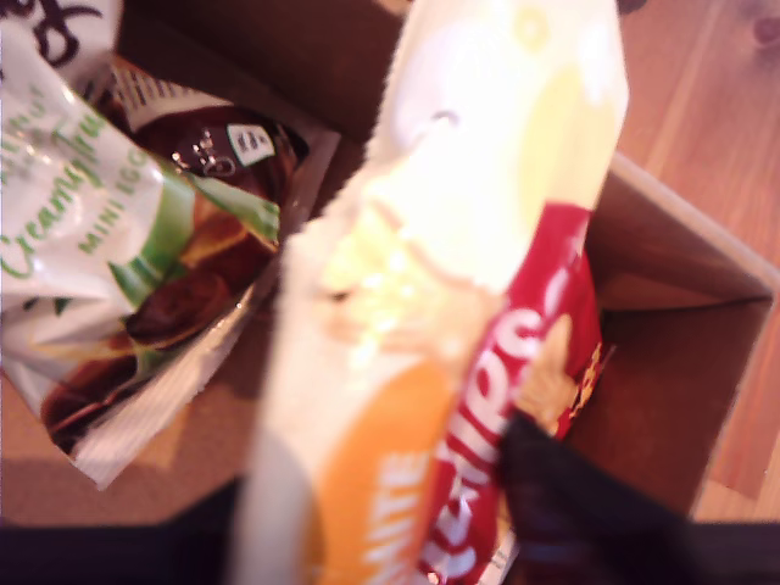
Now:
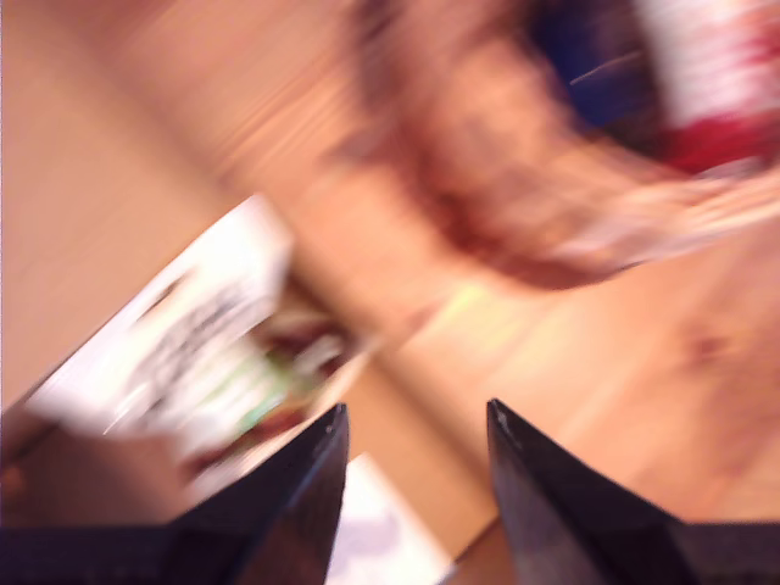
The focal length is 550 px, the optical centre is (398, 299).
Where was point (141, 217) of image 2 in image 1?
out of view
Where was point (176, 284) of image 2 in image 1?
out of view
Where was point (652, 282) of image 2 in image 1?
out of view
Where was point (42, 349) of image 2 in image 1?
out of view
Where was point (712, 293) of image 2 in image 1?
out of view
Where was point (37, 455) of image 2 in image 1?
out of view
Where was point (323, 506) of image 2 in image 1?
on the gripper
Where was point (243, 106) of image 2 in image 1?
out of view
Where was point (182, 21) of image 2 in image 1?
out of view
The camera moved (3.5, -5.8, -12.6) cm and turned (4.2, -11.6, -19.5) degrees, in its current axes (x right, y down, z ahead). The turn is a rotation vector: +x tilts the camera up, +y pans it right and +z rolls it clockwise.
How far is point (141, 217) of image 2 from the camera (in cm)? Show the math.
Match in image 1: out of view, so can't triangulate
Depth ~ 22.6 cm
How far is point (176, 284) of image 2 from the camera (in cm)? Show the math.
Match in image 1: out of view, so can't triangulate
Depth ~ 23.4 cm
